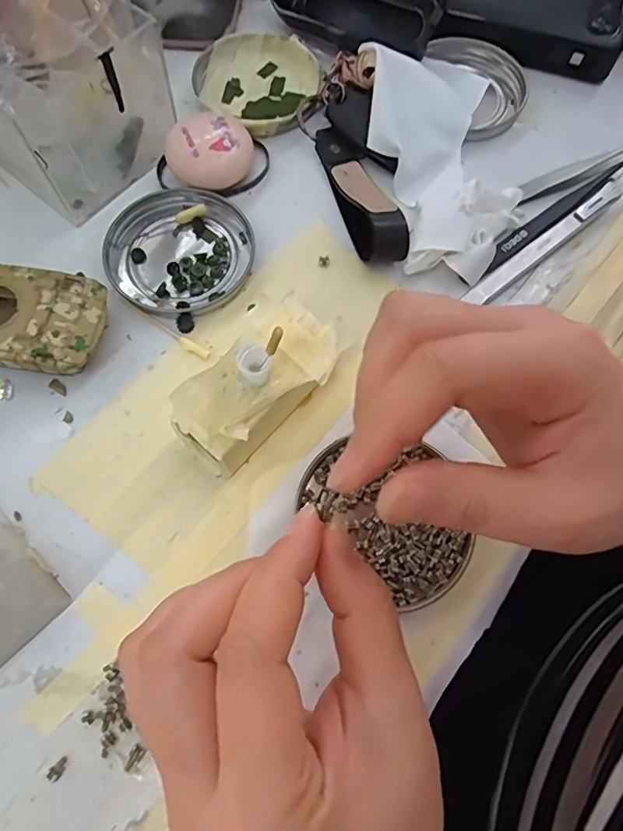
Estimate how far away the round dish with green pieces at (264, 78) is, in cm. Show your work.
Endpoints: (192, 79), (321, 79)
True size ≈ 8.3 cm
Apparent size = 321 − 192 = 129 px
Focal length ≈ 510 px
Depth = focal length × true size / apparent size = 510 × 8.3 / 129 = 32.8 cm
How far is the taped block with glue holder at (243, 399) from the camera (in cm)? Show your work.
Endpoints: (315, 317), (188, 445)
True size ≈ 8.3 cm
Apparent size = √((315 − 188)² + (445 − 317)²) = 180 px
Depth = focal length × true size / apparent size = 510 × 8.3 / 180 = 23.5 cm
